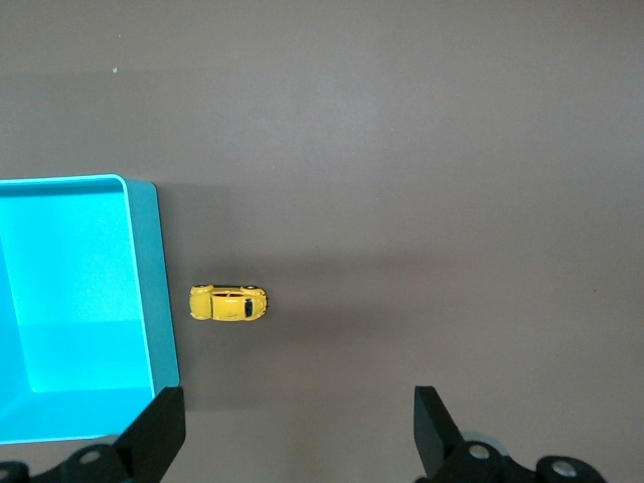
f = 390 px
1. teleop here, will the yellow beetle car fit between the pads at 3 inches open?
yes
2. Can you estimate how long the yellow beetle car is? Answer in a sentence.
I'd put the yellow beetle car at 4.1 inches.
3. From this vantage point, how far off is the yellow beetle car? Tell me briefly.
Around 20.6 inches.
